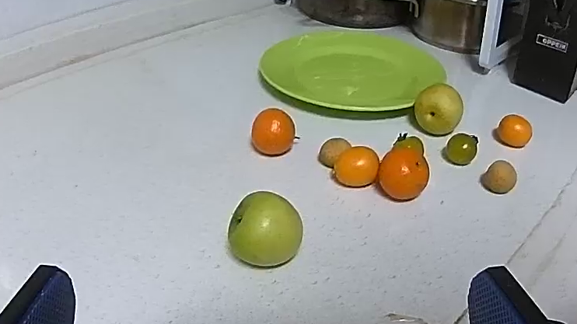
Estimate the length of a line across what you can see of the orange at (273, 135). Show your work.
Real size ≈ 4.4 cm
Edges: (273, 107), (273, 156)
Apparent size = 156 - 107 = 49 px
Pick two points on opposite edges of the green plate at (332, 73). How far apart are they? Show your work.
Real size ≈ 22.4 cm
Edges: (258, 67), (446, 80)
Apparent size = sqrt((446 - 258)^2 + (80 - 67)^2) = 188 px
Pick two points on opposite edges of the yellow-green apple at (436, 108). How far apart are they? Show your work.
Real size ≈ 5.0 cm
Edges: (415, 98), (461, 121)
Apparent size = sqrt((461 - 415)^2 + (121 - 98)^2) = 51 px
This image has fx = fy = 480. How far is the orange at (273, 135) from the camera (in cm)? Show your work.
Depth = focal length * real size / apparent size = 480 * 4.4 / 49 = 43.1 cm
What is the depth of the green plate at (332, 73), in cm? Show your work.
Depth = focal length * real size / apparent size = 480 * 22.4 / 188 = 57.2 cm
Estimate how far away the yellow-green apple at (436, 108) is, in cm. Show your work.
Depth = focal length * real size / apparent size = 480 * 5.0 / 51 = 47.1 cm
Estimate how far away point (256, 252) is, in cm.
30.6
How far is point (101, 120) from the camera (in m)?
0.496
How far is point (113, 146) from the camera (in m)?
0.454
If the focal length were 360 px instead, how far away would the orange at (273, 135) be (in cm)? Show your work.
Depth = focal length * real size / apparent size = 360 * 4.4 / 49 = 32.3 cm
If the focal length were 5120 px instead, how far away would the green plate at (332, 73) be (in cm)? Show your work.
Depth = focal length * real size / apparent size = 5120 * 22.4 / 188 = 610.0 cm
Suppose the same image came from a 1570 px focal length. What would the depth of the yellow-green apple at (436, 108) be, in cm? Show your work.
Depth = focal length * real size / apparent size = 1570 * 5.0 / 51 = 153.9 cm
